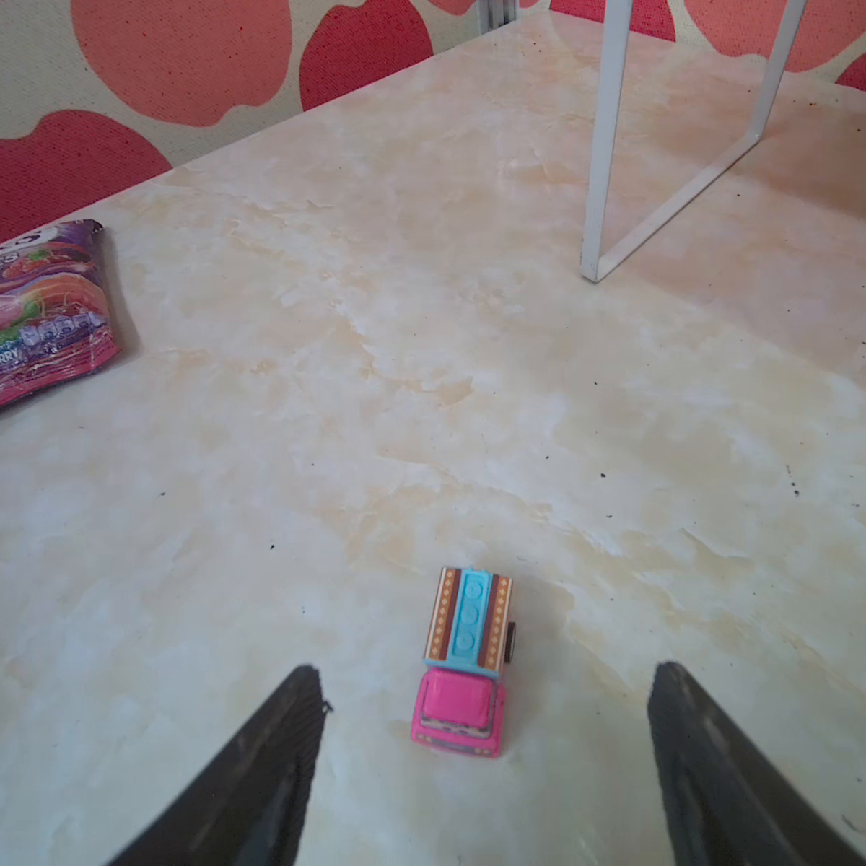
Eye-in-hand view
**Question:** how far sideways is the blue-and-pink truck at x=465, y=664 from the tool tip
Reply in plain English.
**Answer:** That's 0.6 cm to the left.

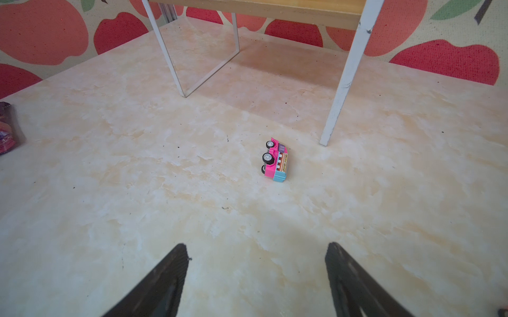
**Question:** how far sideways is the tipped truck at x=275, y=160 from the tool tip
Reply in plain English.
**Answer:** That's 2.5 cm to the right.

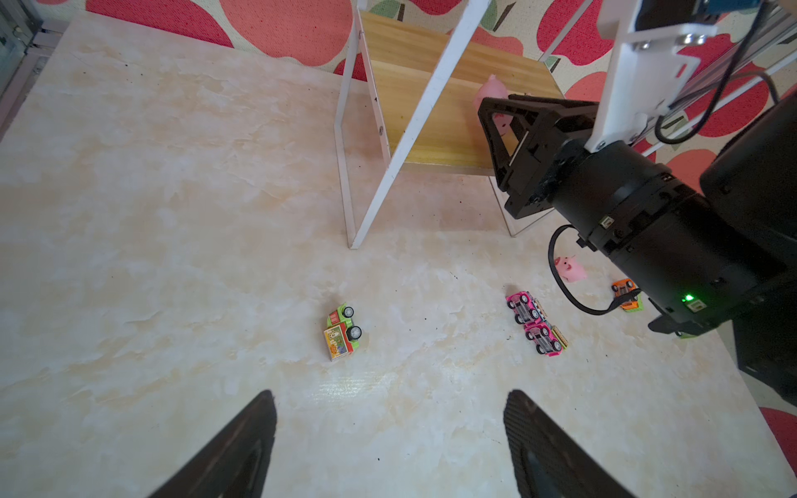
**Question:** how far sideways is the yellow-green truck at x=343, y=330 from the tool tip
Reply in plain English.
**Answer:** That's 5.2 cm to the left.

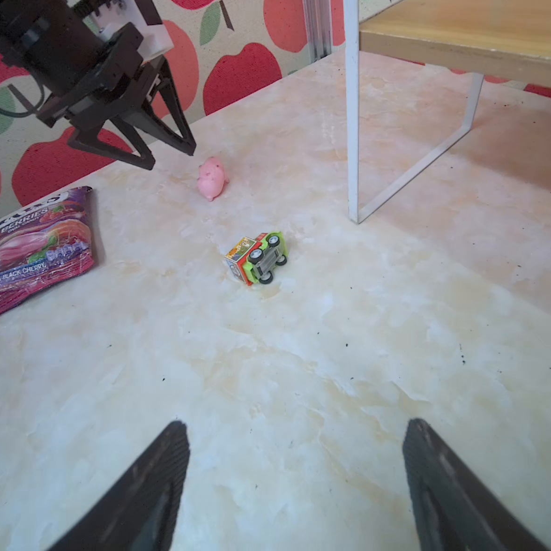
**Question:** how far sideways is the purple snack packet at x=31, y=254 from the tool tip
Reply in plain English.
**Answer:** That's 28.0 cm to the left.

